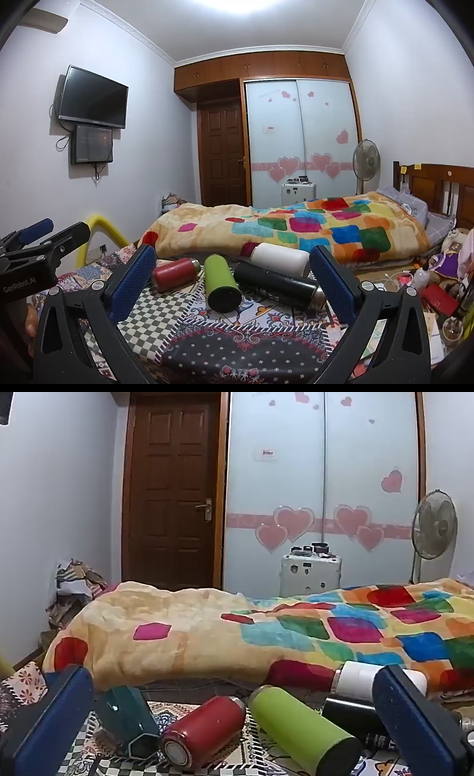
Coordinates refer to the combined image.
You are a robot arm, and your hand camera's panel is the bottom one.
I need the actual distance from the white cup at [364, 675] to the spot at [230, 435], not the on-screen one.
I get 2.08 meters.

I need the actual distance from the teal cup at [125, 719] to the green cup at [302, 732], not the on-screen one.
I get 0.20 meters.

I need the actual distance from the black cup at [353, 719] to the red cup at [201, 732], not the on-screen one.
I get 0.19 meters.

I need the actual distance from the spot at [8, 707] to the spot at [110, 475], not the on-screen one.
I get 2.54 meters.

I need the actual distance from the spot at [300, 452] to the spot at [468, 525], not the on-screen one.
I get 1.23 meters.

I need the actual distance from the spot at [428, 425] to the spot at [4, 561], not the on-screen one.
I get 2.87 meters.

